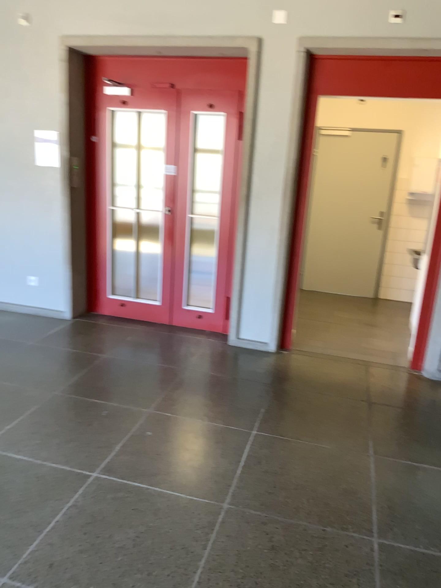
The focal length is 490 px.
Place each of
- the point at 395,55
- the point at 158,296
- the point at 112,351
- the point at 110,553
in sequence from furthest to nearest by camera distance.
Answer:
1. the point at 158,296
2. the point at 112,351
3. the point at 395,55
4. the point at 110,553

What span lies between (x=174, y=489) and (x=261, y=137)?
2688mm

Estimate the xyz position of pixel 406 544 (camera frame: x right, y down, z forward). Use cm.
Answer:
(80, 110, 211)

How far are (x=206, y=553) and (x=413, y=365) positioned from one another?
2494 millimetres

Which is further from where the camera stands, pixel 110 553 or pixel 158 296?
pixel 158 296

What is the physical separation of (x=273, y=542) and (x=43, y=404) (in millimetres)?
1704

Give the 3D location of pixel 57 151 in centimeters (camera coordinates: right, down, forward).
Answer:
(-145, -122, 440)

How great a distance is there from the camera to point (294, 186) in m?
3.91

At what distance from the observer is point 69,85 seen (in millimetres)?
4238

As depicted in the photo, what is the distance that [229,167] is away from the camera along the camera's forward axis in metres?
4.25

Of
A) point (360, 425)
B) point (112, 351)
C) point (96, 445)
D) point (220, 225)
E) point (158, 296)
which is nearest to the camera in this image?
point (96, 445)

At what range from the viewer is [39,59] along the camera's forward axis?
426 centimetres

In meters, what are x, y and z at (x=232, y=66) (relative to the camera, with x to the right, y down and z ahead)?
(0.10, -1.81, 4.03)

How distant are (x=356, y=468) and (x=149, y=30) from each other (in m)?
3.54

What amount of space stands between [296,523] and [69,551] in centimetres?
97

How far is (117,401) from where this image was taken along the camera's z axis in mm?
3178

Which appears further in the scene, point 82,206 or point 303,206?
point 82,206

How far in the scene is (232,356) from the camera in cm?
407

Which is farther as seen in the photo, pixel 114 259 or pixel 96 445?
pixel 114 259

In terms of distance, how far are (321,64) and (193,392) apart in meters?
2.61

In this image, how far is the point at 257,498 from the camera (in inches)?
92.2

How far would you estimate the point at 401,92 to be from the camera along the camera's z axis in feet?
11.9

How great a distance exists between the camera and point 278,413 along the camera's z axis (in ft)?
10.4
